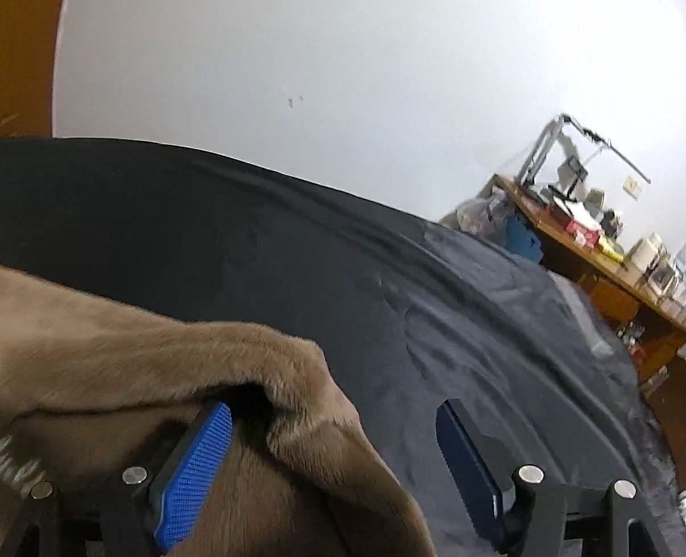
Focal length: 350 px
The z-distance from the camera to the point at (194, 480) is 7.5 centimetres.
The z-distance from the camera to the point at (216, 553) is 8.6 centimetres.
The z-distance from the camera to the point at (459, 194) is 156.2 centimetres.
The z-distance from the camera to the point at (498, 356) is 27.9 centimetres.
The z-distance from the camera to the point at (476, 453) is 7.9 centimetres.
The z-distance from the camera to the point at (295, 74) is 122.0 centimetres.
